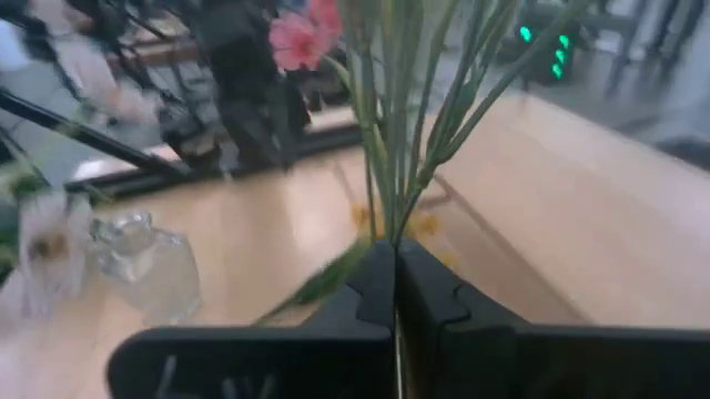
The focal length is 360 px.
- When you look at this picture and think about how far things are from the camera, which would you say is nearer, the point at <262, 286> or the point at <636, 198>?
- I'd say the point at <636, 198>.
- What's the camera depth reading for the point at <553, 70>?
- About 287.3 cm.
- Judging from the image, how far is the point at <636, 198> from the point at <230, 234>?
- 46.1 cm
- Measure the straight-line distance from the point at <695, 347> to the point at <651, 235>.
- Looks like 26.9 cm.
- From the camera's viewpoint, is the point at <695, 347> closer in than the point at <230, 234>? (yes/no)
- Yes.
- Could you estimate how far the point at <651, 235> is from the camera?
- Its depth is about 24.2 cm.
